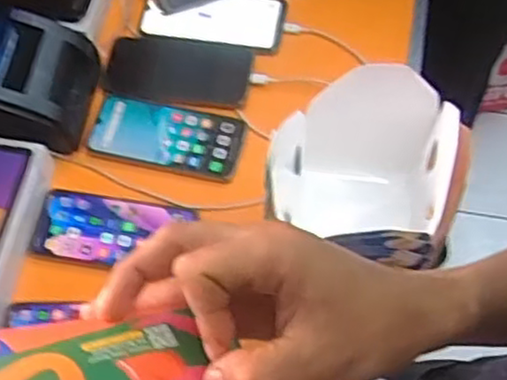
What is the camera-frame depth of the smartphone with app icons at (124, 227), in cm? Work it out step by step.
Edges: (46, 197), (196, 218)
True size across the view: about 15.7 cm
Size in the image = sqrt((196 - 46)^2 + (218 - 197)^2) = 151 px
Focal length: about 690 px
Distance from the camera = focal length * true size / size in the image = 690 * 15.7 / 151 = 71.7 cm
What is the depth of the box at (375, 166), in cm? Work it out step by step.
Edges: (380, 63), (380, 263)
True size across the view: about 14.0 cm
Size in the image = 263 - 63 = 200 px
Distance from the camera = focal length * true size / size in the image = 690 * 14.0 / 200 = 48.3 cm
